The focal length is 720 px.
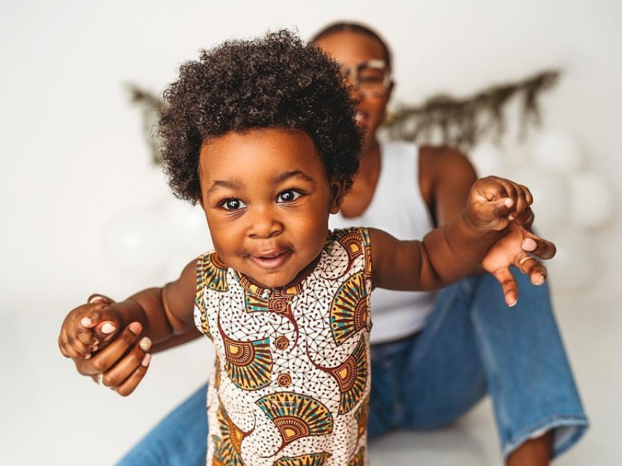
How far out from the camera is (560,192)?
2419 millimetres

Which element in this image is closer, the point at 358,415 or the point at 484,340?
the point at 358,415

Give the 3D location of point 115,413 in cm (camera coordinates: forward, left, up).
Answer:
(207, 56, -52)

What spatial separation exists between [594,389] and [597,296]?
3.21ft

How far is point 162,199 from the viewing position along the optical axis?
100 inches

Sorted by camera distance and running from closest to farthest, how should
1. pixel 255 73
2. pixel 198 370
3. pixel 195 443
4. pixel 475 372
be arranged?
pixel 255 73 < pixel 195 443 < pixel 475 372 < pixel 198 370

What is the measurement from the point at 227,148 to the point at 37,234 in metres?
2.39

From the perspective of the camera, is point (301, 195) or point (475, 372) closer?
point (301, 195)

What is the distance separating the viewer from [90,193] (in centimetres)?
307

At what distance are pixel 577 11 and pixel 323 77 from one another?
2.05m

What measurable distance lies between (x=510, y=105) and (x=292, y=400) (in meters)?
1.99

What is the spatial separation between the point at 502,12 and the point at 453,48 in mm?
223

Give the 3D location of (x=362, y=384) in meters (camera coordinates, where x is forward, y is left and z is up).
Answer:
(1.14, -0.08, -0.24)

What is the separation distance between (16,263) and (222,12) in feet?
4.56

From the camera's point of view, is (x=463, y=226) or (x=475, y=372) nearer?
(x=463, y=226)

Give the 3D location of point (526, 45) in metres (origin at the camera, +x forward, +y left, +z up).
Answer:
(2.75, -0.83, 0.72)

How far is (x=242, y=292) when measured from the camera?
108cm

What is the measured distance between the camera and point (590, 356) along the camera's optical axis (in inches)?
90.5

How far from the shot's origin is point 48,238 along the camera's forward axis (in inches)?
123

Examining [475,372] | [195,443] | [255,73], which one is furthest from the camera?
[475,372]

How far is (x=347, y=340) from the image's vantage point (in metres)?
1.09

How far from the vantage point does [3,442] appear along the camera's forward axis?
6.32ft

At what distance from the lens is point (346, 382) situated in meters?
1.10
